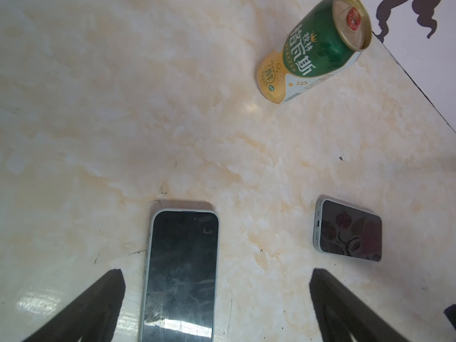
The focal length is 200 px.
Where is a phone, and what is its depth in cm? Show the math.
Pixel: (178, 304)
Edges: (145, 280), (215, 284)
Apparent span = √((215 − 145)² + (284 − 280)²) = 70 px
Real span ≈ 7.3 cm
Depth = focal length × real span / apparent span = 200 × 7.3 / 70 = 20.9 cm
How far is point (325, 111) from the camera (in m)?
0.327
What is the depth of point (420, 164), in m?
0.439
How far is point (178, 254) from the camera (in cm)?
20.2
